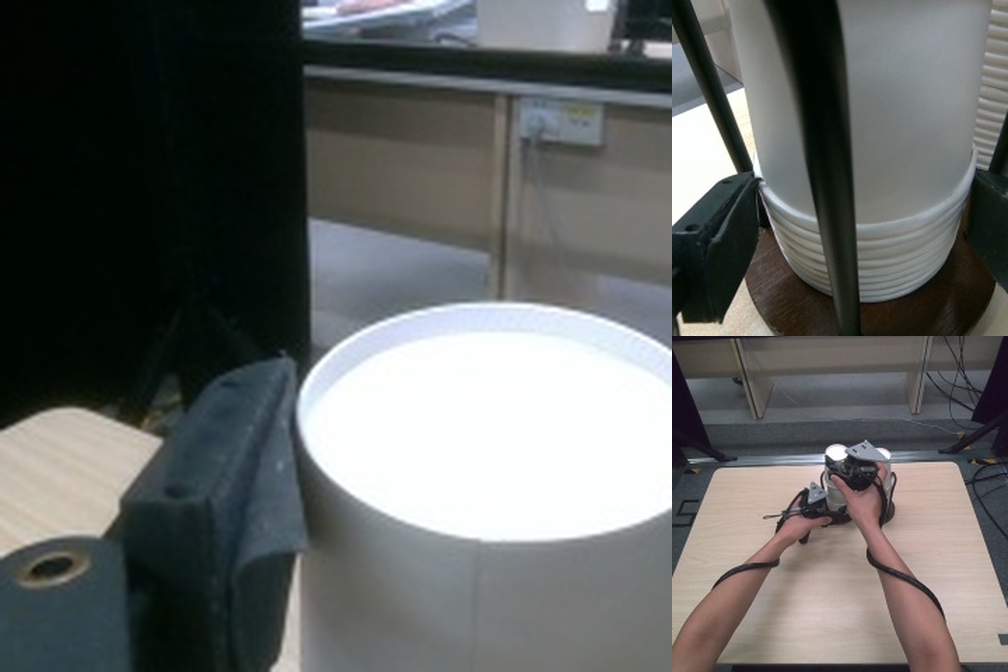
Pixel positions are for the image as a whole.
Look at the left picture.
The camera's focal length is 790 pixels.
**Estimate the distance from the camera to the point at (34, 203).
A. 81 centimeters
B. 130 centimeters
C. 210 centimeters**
B.

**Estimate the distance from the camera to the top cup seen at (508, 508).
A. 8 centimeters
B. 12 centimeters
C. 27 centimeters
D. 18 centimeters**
A.

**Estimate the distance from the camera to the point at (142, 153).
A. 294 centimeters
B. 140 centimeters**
B.

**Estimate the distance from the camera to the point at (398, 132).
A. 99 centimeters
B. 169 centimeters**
B.

